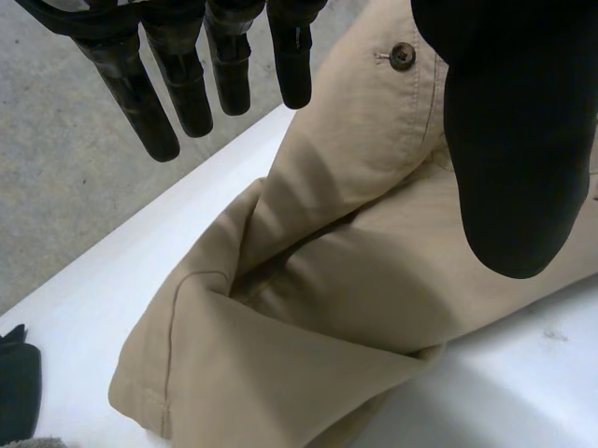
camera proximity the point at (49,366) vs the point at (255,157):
The point at (49,366)
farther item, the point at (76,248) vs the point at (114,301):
The point at (76,248)
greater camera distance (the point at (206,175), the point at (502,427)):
The point at (206,175)
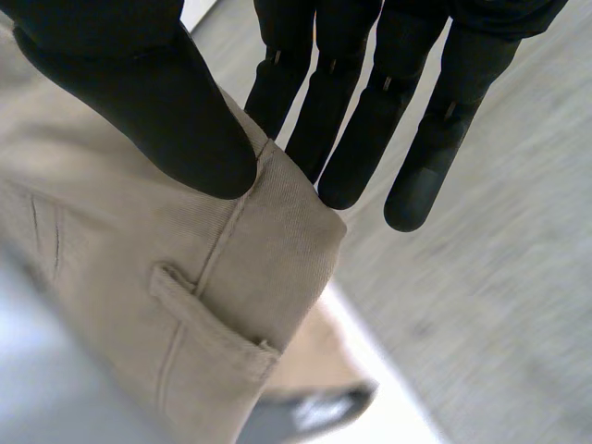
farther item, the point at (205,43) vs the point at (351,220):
The point at (205,43)
